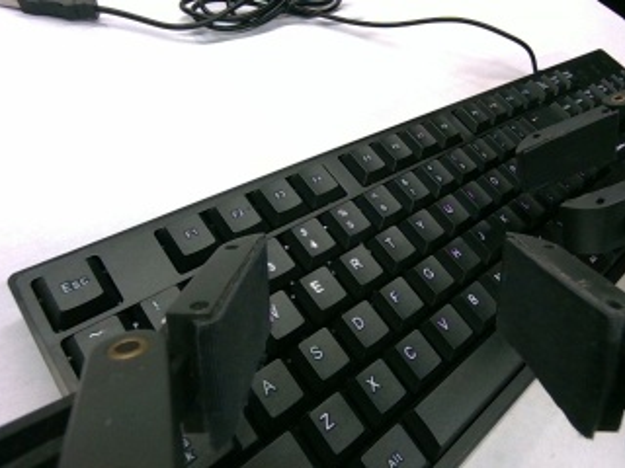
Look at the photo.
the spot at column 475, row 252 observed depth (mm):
178
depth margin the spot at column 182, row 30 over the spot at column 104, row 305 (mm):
108
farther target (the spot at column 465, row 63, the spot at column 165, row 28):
spot at column 465, row 63
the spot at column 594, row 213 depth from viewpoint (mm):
130
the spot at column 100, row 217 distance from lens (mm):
171
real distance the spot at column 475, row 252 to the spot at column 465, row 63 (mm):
194
